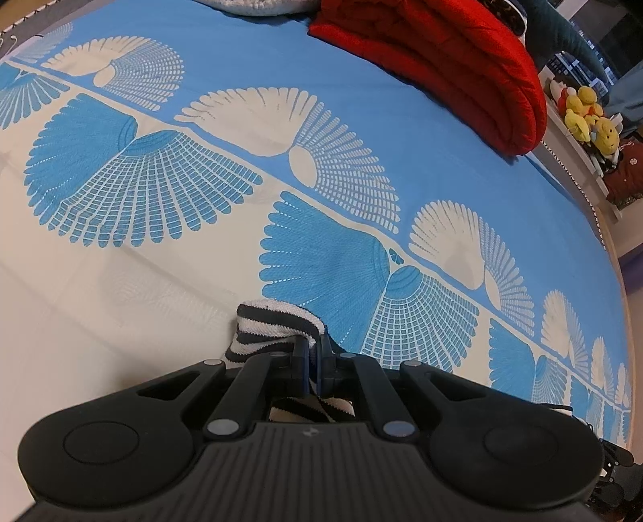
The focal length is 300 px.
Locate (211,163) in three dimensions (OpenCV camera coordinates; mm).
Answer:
(-90, -93, 244)

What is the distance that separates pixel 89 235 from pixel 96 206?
0.026m

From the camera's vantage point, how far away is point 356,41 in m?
0.420

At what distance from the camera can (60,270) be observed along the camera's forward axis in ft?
0.523

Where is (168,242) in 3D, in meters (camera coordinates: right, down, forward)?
(-0.107, -0.019, 0.204)

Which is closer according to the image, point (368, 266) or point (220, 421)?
point (220, 421)

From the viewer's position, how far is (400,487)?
0.136 feet

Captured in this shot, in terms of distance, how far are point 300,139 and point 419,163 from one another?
6.91 inches

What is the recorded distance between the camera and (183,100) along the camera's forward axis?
261 millimetres

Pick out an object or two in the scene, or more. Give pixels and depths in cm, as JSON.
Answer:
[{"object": "red quilt", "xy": [442, 60], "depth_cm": 39.8}]

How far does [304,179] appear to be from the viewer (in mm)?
278

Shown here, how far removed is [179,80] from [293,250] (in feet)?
0.804

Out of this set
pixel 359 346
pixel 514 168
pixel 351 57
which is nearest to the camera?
pixel 359 346

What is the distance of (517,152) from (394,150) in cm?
38.0

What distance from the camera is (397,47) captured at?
41.3 centimetres

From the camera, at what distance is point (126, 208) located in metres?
0.198

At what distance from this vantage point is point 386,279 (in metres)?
0.271

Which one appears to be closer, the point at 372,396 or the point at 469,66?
the point at 372,396
